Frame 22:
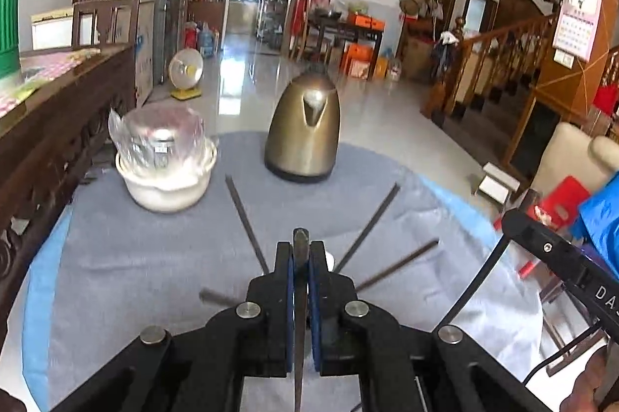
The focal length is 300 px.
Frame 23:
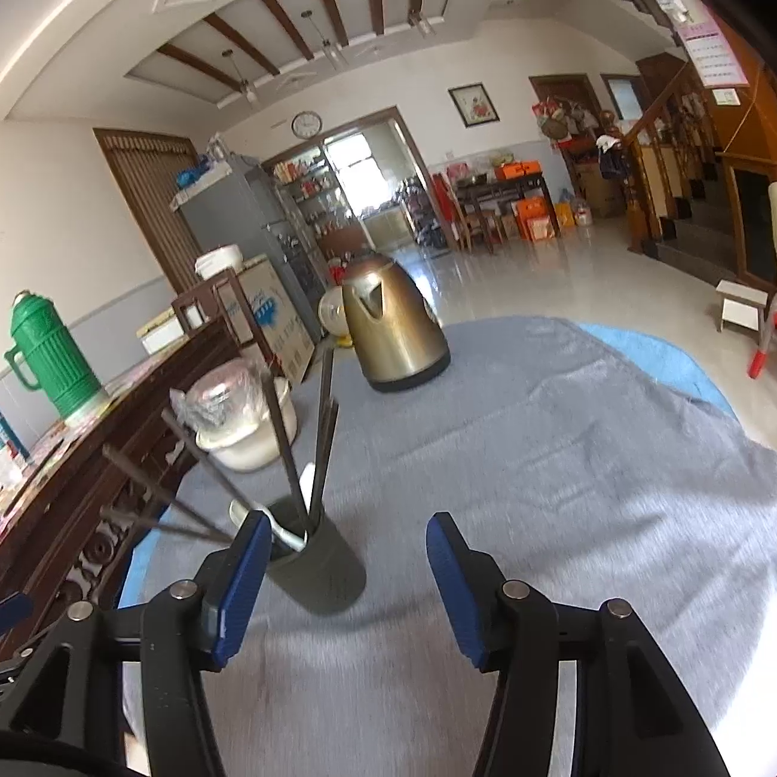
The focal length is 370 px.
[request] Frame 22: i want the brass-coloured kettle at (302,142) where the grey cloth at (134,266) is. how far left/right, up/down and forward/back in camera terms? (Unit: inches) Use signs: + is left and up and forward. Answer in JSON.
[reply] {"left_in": 9.7, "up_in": -7.6, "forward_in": -7.9}
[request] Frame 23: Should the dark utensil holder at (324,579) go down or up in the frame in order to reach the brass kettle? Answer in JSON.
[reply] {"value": "up"}
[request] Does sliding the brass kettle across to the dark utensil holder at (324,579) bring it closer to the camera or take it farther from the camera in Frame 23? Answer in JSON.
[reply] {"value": "closer"}
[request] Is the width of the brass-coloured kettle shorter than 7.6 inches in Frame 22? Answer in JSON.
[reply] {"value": true}
